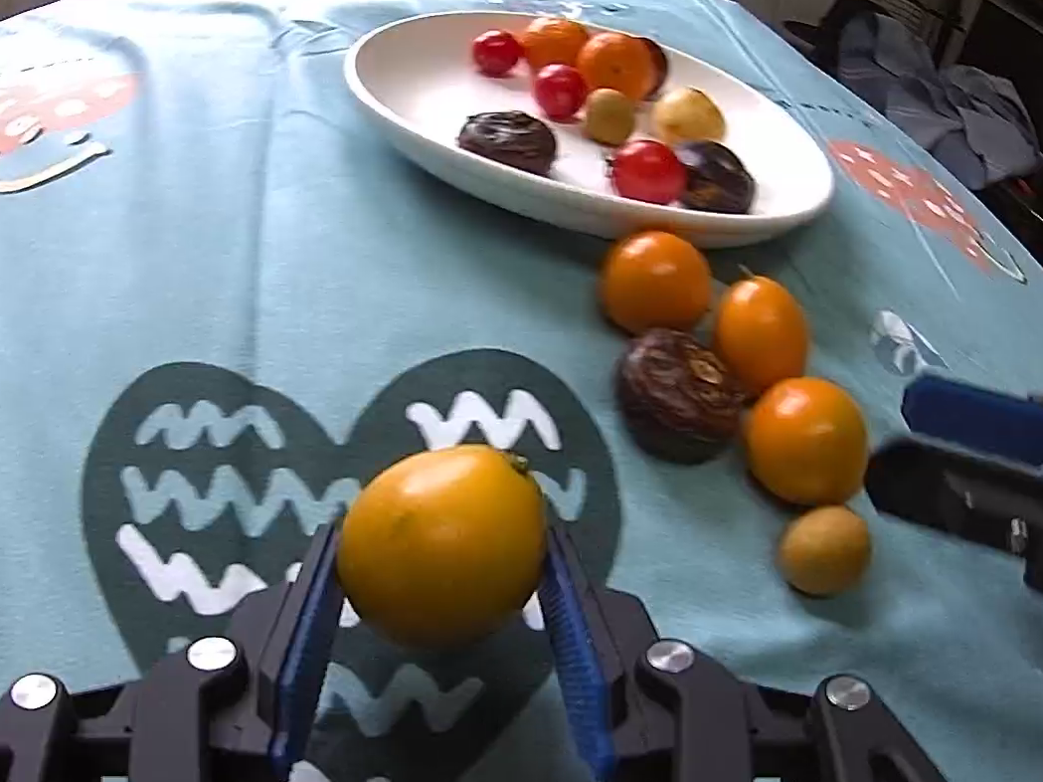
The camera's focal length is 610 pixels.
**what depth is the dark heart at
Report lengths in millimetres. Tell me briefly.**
About 145 mm.

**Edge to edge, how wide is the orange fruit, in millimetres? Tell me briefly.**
The orange fruit: about 37 mm.

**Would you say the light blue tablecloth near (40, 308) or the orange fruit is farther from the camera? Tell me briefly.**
Looks like the light blue tablecloth.

